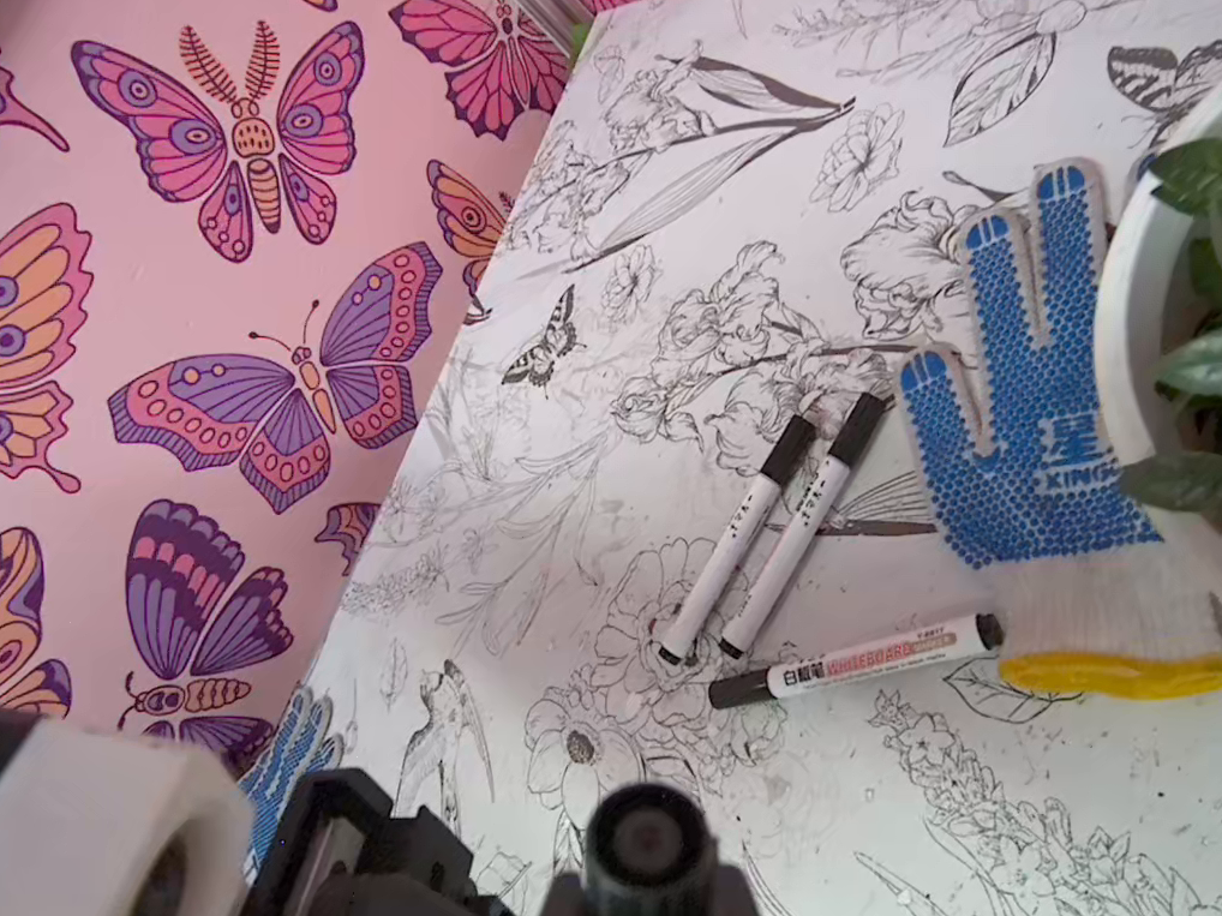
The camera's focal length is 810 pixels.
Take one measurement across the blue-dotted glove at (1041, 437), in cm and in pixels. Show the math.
Physical span ≈ 21.5 cm
Endpoints: (978, 214), (1115, 693)
Apparent span = √((1115 − 978)² + (693 − 214)²) = 498 px
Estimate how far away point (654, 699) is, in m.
0.429
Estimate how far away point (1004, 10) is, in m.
0.435
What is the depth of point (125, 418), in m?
0.635
